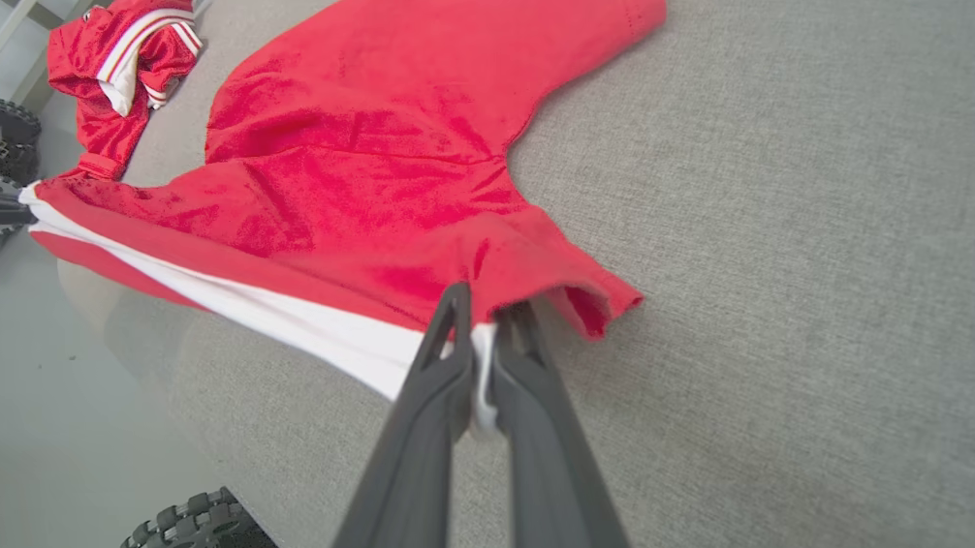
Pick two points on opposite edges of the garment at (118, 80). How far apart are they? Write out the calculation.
Actual size ~ 13.7 cm
Endpoints: (58, 90), (189, 70)
Size in the image = sqrt((189 - 58)**2 + (90 - 70)**2) = 133 px
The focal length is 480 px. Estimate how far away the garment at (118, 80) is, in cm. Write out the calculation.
Depth = focal length * actual size / size in the image = 480 * 13.7 / 133 = 49.4 cm
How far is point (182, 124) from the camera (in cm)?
44.0
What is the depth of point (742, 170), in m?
0.188
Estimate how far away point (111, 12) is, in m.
0.480
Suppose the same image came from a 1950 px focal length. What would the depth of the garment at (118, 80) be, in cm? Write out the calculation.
Depth = focal length * actual size / size in the image = 1950 * 13.7 / 133 = 200.9 cm
